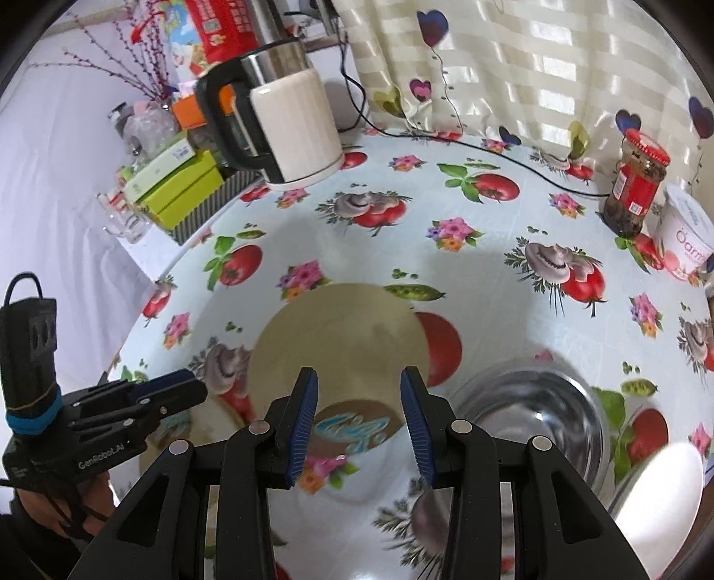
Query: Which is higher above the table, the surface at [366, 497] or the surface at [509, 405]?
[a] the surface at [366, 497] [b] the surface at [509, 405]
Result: [b]
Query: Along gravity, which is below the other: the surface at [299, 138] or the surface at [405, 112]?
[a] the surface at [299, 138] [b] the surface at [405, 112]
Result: [b]
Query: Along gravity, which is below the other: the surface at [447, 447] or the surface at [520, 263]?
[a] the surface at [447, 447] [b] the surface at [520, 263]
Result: [b]
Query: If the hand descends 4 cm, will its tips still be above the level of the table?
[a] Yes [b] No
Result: [a]
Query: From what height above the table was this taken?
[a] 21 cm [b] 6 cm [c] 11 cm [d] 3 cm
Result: [a]
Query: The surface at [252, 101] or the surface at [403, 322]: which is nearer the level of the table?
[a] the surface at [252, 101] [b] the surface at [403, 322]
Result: [b]
